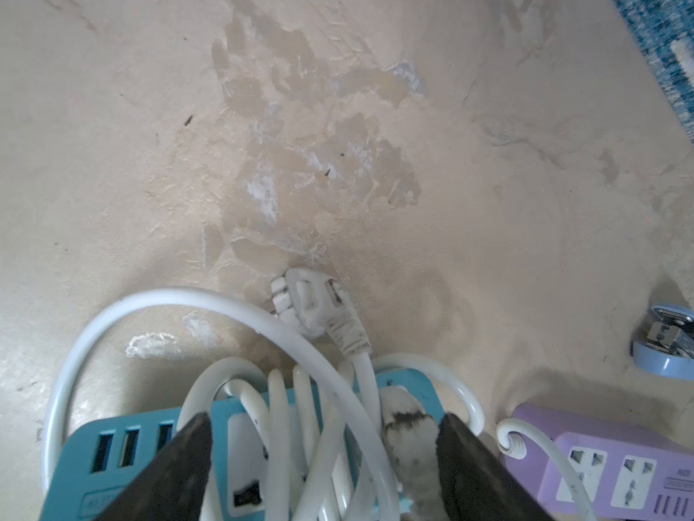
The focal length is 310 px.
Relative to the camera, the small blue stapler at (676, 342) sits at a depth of 240 mm.
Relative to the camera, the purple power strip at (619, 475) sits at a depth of 221 mm.
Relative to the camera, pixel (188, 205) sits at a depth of 146 mm.
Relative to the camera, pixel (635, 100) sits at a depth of 234 mm.
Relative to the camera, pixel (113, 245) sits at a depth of 137 mm.
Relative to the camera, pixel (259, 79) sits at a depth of 151 mm.
